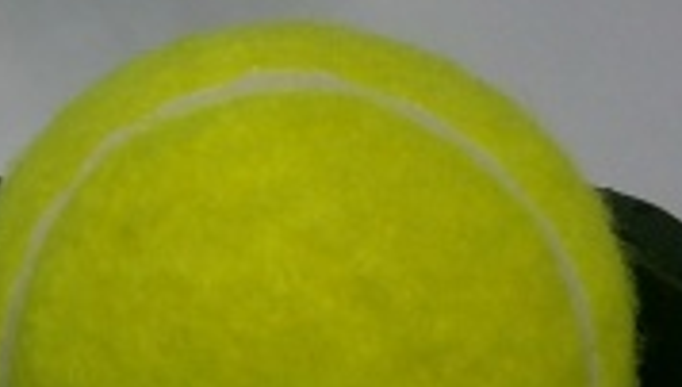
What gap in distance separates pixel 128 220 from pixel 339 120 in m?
0.019

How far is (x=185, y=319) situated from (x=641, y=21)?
0.897ft

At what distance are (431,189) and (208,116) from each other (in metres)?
0.019

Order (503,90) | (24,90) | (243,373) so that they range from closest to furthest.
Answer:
(243,373)
(24,90)
(503,90)

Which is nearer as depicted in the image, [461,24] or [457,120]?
[457,120]

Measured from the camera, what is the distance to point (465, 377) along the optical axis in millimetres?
65

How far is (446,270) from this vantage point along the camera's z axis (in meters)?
0.066

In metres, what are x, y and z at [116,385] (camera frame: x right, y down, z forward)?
(-0.017, 0.015, 0.062)

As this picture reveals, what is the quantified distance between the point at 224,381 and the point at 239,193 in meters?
0.014

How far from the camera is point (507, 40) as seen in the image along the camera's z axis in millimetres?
288

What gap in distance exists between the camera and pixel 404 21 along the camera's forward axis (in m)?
0.282

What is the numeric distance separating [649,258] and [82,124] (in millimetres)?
55

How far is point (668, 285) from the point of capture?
82 mm

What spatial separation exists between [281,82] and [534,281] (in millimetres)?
26

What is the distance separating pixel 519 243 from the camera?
69mm

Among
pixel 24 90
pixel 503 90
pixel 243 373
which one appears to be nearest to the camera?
pixel 243 373

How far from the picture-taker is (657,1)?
0.306 meters

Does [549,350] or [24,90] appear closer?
[549,350]

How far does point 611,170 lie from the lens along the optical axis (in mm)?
278

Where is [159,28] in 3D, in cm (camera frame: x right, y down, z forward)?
(-5.9, -5.3, 26.1)

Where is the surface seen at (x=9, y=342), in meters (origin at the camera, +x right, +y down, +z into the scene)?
(-0.028, 0.013, 0.067)

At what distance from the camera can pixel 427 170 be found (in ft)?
0.223

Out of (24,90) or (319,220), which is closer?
(319,220)
